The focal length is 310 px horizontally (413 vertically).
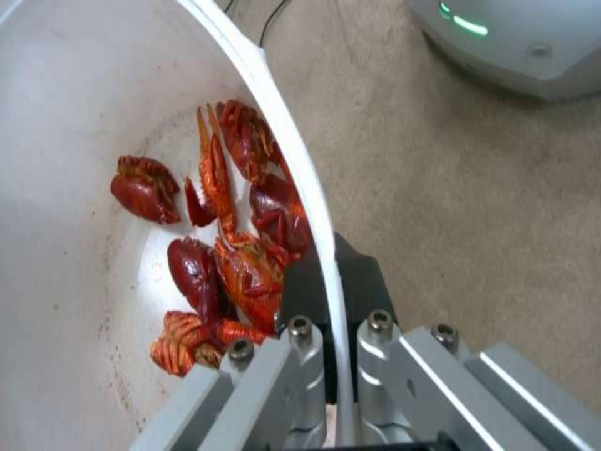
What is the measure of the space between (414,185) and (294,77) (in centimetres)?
45.5

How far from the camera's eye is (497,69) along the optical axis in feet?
1.775

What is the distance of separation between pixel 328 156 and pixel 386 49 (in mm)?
256

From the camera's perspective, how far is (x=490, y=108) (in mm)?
655

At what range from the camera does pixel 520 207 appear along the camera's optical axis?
0.611m

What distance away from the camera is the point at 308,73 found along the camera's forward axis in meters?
0.923

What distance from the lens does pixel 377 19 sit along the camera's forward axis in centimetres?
81.3

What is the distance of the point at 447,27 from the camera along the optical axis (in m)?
0.548

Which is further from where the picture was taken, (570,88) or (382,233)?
(382,233)

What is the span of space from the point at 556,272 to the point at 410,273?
267 millimetres

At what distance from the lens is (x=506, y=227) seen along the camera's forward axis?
0.621 metres

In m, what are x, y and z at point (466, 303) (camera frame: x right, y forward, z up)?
(0.352, 0.652, -0.118)

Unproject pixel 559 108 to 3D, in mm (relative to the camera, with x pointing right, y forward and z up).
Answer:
(501, 588, 177)

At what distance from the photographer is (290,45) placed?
0.969m

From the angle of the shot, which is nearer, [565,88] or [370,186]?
[565,88]

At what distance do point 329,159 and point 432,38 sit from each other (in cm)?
33.1

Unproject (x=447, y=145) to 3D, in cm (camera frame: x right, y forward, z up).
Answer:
(33.6, 69.7, 14.5)

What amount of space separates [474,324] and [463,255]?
0.355 ft

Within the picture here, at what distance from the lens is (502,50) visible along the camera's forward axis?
19.44 inches

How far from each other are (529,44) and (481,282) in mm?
345
